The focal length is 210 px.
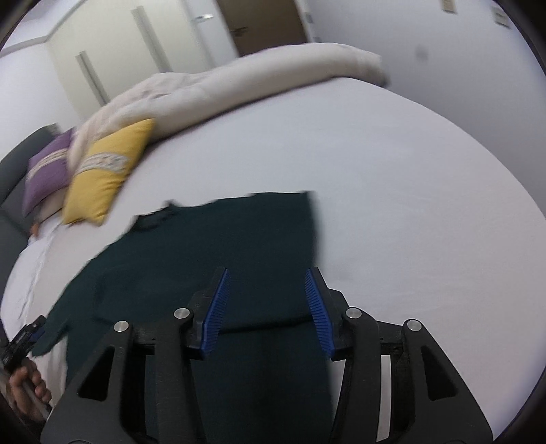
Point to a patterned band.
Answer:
(104, 163)

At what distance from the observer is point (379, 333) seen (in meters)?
0.065

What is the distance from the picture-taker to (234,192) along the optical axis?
0.312 metres

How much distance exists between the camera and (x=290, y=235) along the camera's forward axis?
8.96 inches

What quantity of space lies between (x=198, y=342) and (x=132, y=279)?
272mm

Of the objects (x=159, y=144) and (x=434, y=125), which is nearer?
(x=434, y=125)

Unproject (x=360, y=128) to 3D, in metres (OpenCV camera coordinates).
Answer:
(0.158, -0.161, 0.310)

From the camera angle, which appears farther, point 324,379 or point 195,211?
point 195,211

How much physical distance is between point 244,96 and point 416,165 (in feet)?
1.547

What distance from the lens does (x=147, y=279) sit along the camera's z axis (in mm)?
254

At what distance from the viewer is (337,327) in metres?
0.070

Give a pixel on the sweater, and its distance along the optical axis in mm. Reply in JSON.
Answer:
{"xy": [218, 246], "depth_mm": 248}

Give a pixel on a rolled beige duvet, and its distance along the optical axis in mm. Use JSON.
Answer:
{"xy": [259, 79], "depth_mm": 474}

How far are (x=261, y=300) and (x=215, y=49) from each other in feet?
7.745

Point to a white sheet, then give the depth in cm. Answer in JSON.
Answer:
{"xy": [392, 178], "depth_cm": 23.2}

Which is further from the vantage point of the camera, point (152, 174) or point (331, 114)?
point (152, 174)

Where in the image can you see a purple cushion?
(48, 174)

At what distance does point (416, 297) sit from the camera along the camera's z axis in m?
0.149

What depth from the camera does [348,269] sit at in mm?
190

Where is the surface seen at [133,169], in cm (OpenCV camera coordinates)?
(-44.3, -18.0, 58.0)

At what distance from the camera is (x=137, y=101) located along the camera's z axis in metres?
0.540

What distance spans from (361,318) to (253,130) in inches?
16.97
